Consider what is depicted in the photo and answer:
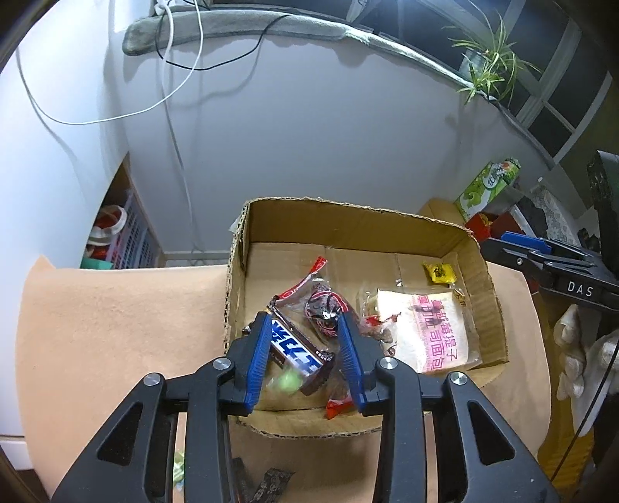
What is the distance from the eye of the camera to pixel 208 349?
173 mm

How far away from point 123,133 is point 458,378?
2.181 feet

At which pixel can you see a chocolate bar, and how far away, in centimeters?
(296,348), 16.2 centimeters

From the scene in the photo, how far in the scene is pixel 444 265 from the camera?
0.849ft

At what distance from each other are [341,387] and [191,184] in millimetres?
623

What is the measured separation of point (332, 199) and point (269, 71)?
1.443 ft

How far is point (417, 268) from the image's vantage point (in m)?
0.256

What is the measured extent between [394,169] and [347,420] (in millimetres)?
667

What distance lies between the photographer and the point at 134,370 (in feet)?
0.477

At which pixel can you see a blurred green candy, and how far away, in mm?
(288, 381), 154 mm

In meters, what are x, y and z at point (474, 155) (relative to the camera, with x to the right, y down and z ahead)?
(0.558, -0.336, 0.586)

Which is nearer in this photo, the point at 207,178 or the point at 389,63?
the point at 389,63

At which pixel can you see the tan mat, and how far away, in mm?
[116, 310], 164 mm

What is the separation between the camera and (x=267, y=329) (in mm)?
107

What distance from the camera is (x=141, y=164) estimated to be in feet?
1.569

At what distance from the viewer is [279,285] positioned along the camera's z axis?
8.26 inches

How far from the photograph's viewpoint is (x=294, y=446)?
0.487 feet

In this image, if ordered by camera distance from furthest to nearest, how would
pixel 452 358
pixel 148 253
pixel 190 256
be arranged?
1. pixel 190 256
2. pixel 148 253
3. pixel 452 358

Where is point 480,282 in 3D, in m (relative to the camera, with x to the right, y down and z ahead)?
(0.199, 0.029, 0.216)

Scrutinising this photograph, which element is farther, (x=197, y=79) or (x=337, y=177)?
(x=337, y=177)
